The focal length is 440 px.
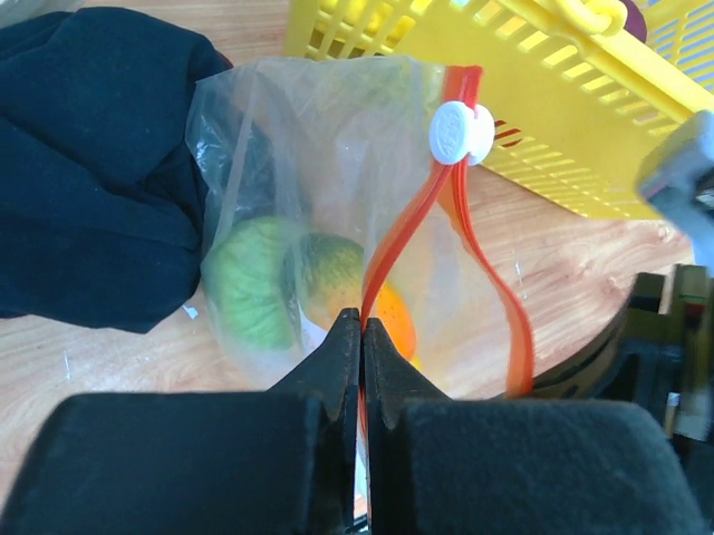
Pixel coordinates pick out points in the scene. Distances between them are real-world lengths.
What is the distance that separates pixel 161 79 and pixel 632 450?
30.8 centimetres

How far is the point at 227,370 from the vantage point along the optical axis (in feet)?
1.181

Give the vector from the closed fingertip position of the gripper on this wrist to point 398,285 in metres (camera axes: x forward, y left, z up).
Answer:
(0.272, -0.034, 0.005)

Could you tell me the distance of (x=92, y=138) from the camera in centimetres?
24.0

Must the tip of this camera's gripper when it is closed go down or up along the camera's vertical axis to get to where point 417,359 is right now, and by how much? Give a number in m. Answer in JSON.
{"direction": "down", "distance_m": 0.067}

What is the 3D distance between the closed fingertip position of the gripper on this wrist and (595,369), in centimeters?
9.0

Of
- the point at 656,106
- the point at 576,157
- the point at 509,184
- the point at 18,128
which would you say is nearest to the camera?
the point at 18,128

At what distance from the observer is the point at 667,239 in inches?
22.09

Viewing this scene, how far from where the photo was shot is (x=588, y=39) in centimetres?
20.3

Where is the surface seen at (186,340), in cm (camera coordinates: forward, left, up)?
(34.9, 14.2, -5.6)

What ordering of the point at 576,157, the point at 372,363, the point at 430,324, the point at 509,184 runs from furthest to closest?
the point at 509,184
the point at 430,324
the point at 576,157
the point at 372,363

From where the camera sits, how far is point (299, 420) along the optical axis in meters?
0.036

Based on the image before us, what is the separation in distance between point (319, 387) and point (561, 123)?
0.277 meters

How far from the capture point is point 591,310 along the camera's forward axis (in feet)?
1.673

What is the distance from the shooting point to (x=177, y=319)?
1.138 ft

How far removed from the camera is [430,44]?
10.21 inches

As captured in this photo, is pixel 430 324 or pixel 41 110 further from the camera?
pixel 430 324

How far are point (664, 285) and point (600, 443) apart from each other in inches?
6.27

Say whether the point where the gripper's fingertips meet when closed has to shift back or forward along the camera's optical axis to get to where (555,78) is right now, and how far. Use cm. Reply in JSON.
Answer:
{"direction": "forward", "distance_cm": 9.4}

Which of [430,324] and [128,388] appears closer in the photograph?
[128,388]

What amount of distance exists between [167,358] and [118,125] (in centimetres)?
18.1

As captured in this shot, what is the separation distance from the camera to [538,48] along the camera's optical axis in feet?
0.734

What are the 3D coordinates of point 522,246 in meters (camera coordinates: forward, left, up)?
(0.474, -0.173, 0.027)

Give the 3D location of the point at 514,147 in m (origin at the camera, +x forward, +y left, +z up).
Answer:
(0.365, -0.127, 0.104)

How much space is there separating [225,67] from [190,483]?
0.332 meters

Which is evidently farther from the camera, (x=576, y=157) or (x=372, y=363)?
(x=576, y=157)

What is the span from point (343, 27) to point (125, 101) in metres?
0.140
